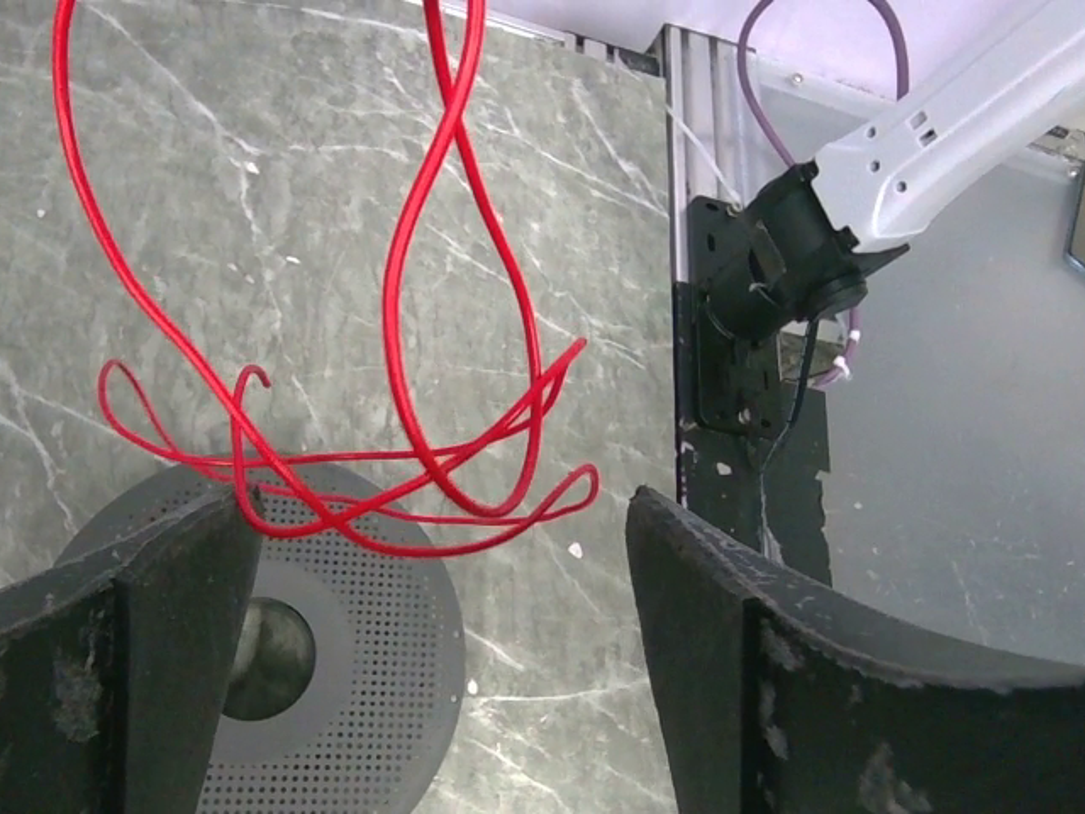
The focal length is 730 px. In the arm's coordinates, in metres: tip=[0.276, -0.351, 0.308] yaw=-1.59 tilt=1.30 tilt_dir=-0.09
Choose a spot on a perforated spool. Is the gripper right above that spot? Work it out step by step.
Perforated spool: at (344, 753)
Going straight down, the gripper lands at: (344, 626)
Gap right in the picture ~ 0.005 m
Gap up in the picture ~ -0.057 m
Picture right, in the arm's axes = (cos(yaw), sin(yaw)) = (cos(-1.59), sin(-1.59)) = (-0.019, -1.000)
Picture up, in the arm's axes = (-sin(yaw), cos(yaw)) = (1.000, -0.019)
Move = gap right * picture right + gap up * picture up = 0.005 * (-0.019, -1.000) + (-0.057) * (1.000, -0.019) = (-0.057, -0.004) m
Target = tip + move = (0.276, -0.351) + (-0.057, -0.004) = (0.219, -0.355) m
Length of the move = sqrt((-0.057)**2 + (-0.004)**2) = 0.057 m
Lined up (within 0.02 m)? 0.057 >= 0.02, so no
